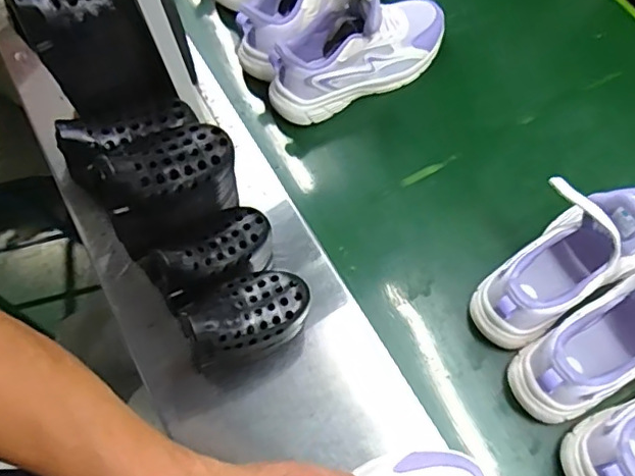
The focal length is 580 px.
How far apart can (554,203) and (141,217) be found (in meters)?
0.466

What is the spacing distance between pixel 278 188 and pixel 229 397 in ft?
0.846

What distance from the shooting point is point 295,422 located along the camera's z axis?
59.0cm

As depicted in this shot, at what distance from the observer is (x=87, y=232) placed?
700 millimetres

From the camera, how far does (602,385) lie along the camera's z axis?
53.1 centimetres

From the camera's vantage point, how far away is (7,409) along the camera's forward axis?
0.326 meters

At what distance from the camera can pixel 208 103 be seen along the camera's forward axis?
77.3cm

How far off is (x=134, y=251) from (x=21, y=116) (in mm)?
588

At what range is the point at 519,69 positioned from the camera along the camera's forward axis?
0.784 metres

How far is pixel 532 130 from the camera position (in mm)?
741

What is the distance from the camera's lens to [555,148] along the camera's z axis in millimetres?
726

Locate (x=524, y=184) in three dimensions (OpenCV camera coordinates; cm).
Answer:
(25.2, -6.5, 70.2)

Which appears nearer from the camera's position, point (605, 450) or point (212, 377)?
point (605, 450)

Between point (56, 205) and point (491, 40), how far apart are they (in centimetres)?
124.8

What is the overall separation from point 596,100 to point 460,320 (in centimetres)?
36.1

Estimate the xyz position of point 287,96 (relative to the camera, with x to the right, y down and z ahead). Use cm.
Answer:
(-3.8, -17.9, 73.6)

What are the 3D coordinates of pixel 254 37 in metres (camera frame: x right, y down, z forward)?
(-0.081, -0.259, 0.756)

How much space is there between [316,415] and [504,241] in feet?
0.969

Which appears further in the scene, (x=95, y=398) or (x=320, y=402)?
(x=320, y=402)

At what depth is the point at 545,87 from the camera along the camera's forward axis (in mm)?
772

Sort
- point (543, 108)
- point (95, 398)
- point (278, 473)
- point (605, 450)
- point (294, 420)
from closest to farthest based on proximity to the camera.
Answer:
1. point (95, 398)
2. point (278, 473)
3. point (605, 450)
4. point (294, 420)
5. point (543, 108)

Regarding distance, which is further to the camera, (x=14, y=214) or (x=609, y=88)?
(x=14, y=214)

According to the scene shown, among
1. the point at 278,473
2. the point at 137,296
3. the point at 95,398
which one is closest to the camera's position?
the point at 95,398
